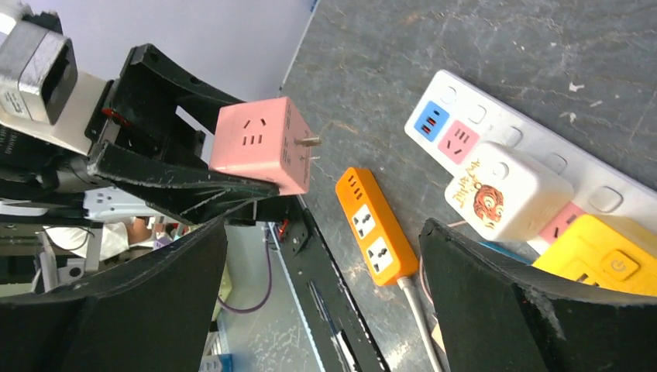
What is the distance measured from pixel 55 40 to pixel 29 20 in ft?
0.05

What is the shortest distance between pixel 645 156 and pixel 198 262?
0.30 metres

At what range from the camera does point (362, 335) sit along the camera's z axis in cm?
44.9

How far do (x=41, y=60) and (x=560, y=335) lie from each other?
0.807 ft

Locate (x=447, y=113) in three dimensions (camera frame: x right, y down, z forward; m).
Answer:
(0.123, -0.075, 0.340)

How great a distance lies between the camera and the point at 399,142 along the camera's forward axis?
43.0 centimetres

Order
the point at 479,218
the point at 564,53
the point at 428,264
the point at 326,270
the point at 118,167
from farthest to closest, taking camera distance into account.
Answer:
the point at 326,270
the point at 564,53
the point at 479,218
the point at 118,167
the point at 428,264

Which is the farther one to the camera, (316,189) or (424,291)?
(316,189)

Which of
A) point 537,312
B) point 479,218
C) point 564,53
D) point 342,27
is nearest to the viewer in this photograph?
point 537,312

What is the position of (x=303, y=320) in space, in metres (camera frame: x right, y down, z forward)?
(-0.039, 0.223, 0.560)

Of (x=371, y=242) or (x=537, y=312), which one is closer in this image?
(x=537, y=312)

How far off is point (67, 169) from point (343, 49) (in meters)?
0.43

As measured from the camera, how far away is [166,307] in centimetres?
9.1

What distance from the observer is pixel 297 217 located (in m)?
0.60

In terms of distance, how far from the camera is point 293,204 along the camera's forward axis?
61.7cm

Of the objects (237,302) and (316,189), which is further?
(237,302)

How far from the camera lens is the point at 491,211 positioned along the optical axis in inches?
9.16

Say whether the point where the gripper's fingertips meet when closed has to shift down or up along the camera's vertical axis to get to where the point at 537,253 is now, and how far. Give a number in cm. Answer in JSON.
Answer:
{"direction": "down", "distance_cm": 4.1}

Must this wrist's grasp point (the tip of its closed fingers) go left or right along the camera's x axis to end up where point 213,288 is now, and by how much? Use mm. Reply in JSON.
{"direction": "left", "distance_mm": 42}

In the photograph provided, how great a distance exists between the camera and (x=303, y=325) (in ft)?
1.83

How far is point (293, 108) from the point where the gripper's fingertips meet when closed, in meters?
0.14

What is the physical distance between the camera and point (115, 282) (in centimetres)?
7.8

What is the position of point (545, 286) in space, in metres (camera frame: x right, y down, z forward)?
(0.049, 0.022, 0.074)

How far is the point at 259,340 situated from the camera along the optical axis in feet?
2.23

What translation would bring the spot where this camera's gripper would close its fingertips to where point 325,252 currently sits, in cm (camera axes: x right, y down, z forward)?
(0.0, 8.7, 38.3)

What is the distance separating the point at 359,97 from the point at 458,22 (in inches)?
6.73

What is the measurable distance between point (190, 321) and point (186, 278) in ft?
0.05
